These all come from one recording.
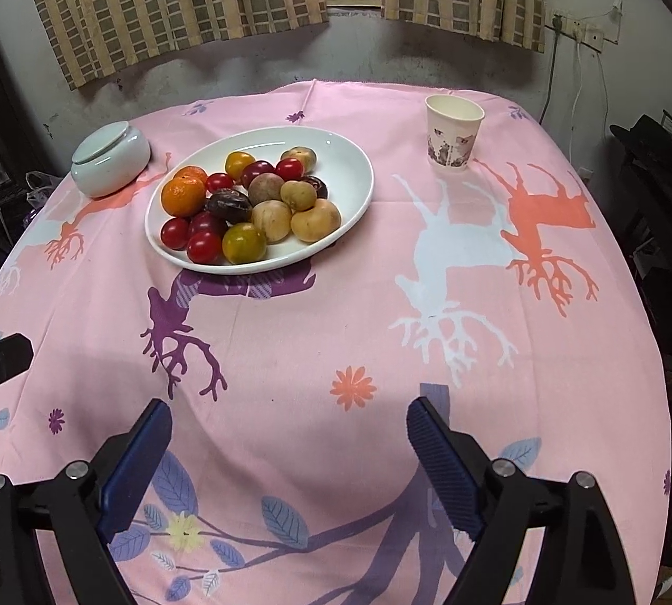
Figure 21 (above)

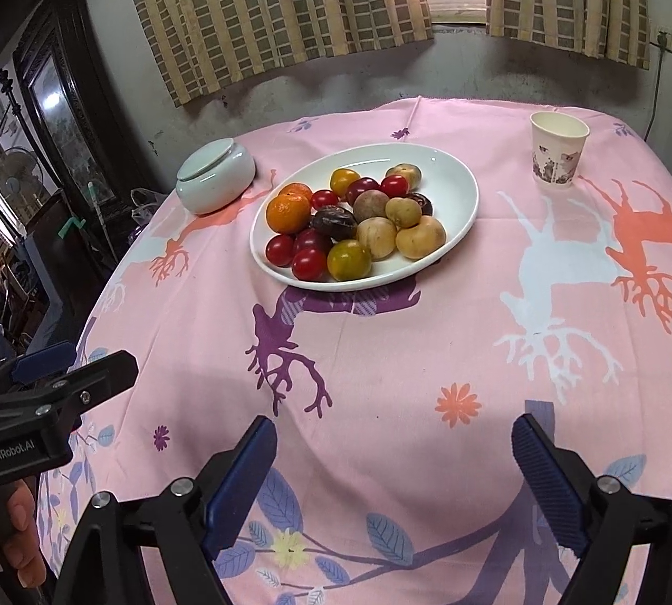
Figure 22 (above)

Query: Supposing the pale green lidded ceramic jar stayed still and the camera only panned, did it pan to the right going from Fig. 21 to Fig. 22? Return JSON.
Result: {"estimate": "no"}
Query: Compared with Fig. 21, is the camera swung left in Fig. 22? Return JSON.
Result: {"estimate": "yes"}
